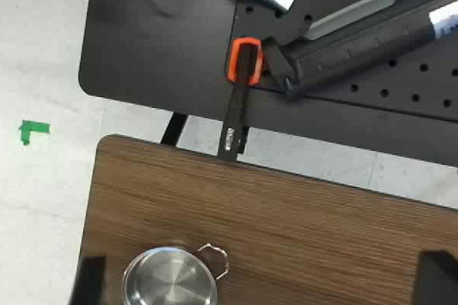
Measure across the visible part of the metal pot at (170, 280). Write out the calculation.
Physical size ≈ 10.2 cm
Opposite edges: (121, 287), (216, 293)
Size in the image = √((216 − 121)² + (293 − 287)²) = 95 px
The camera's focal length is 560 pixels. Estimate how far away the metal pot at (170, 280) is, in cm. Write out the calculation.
Depth = focal length × physical size / size in the image = 560 × 10.2 / 95 = 60.1 cm
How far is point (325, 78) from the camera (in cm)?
49.6
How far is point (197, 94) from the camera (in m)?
0.565
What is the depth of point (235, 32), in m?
0.539
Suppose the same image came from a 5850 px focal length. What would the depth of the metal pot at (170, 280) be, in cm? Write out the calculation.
Depth = focal length × physical size / size in the image = 5850 × 10.2 / 95 = 628.1 cm
